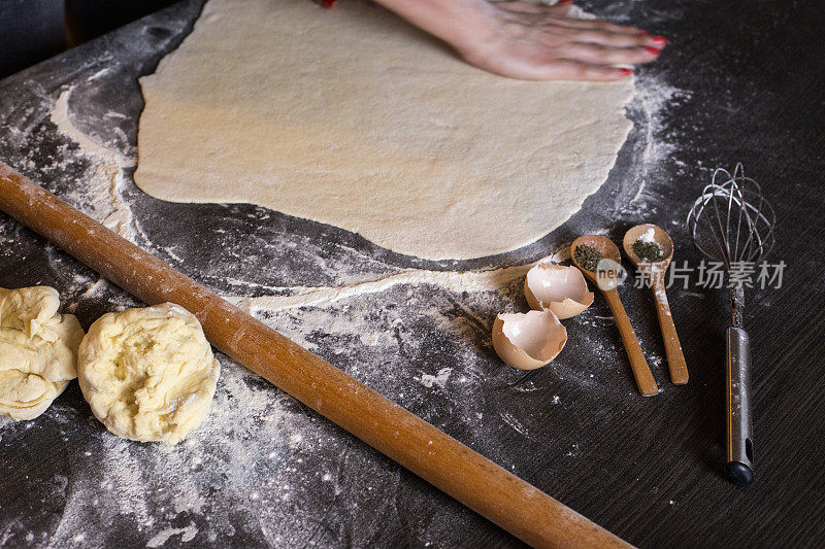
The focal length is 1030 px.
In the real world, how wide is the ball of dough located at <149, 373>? 8.5 cm.
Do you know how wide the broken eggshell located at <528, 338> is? 4.7 cm.
